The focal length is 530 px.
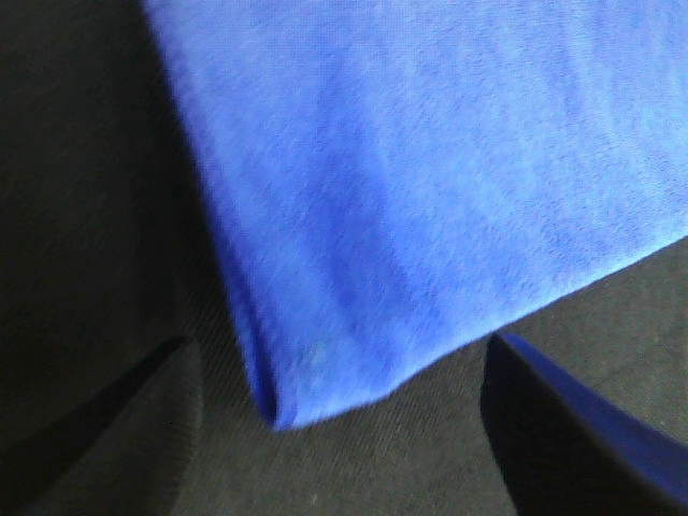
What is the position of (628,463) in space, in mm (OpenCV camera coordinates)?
(38, 30, 70)

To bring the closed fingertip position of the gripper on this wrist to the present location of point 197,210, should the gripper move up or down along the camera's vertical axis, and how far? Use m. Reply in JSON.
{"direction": "up", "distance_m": 0.038}

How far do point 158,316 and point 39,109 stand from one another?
0.057 m

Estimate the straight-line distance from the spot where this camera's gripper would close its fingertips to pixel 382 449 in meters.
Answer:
0.070

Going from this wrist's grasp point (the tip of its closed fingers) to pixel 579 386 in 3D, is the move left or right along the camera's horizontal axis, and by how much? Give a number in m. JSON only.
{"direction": "right", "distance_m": 0.042}

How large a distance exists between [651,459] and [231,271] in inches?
4.01

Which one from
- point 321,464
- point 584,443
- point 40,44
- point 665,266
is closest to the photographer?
point 584,443

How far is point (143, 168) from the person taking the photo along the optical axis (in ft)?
0.438

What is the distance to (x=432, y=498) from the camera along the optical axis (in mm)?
189

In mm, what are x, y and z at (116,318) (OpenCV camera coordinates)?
(-56, 21, 133)

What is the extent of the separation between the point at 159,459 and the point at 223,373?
2.07 inches

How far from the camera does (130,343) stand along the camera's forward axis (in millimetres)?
135

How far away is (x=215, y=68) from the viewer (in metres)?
0.136

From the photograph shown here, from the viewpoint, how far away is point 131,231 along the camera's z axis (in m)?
0.133

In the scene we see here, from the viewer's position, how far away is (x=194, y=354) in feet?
0.373

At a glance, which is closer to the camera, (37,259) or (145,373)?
(145,373)

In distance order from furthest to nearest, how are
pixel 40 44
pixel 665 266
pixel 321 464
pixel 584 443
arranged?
pixel 665 266, pixel 321 464, pixel 40 44, pixel 584 443

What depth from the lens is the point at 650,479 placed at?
0.066 metres

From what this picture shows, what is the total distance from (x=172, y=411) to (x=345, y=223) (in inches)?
2.91

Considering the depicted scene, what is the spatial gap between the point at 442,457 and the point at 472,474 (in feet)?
0.057

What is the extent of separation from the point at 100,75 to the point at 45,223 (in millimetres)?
37

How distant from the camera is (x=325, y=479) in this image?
0.167m

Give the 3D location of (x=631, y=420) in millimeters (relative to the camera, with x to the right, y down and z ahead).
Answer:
(45, 29, 83)

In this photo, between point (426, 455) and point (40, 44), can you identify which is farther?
point (426, 455)

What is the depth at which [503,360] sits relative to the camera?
0.353 feet

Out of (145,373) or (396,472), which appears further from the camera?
(396,472)

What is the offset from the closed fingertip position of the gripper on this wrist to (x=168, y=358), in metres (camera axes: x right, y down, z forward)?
(-0.033, -0.008, -0.018)
